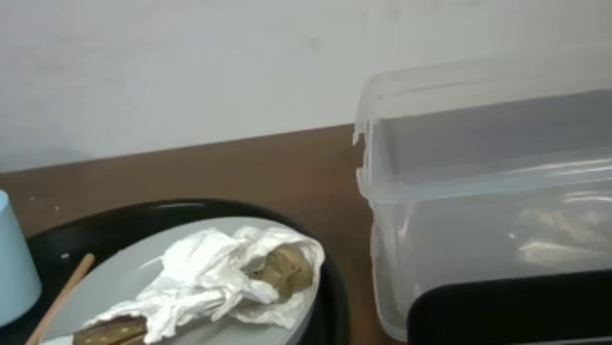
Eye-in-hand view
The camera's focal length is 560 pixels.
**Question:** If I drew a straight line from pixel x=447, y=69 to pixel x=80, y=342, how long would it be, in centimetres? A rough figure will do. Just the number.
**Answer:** 31

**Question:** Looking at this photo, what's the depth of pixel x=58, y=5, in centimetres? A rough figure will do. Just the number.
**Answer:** 61

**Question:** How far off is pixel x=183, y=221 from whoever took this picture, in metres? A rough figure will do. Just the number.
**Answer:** 0.49

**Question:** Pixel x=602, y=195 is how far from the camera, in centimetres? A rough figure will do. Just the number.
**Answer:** 26

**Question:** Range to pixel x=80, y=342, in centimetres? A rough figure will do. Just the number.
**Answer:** 33

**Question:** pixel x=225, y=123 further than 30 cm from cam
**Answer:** Yes

